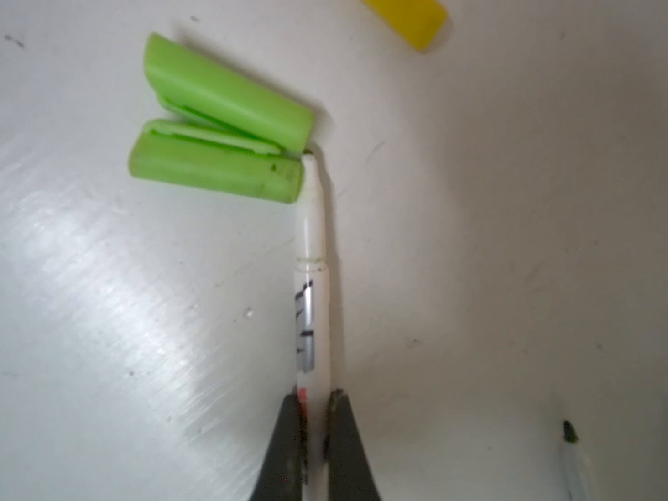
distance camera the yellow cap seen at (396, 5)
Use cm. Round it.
8
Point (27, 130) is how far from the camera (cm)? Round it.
7
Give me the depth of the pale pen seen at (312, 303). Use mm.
88
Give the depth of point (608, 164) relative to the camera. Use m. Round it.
0.11
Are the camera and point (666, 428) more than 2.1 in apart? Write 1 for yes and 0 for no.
1
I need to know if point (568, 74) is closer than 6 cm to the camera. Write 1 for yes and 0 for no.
0
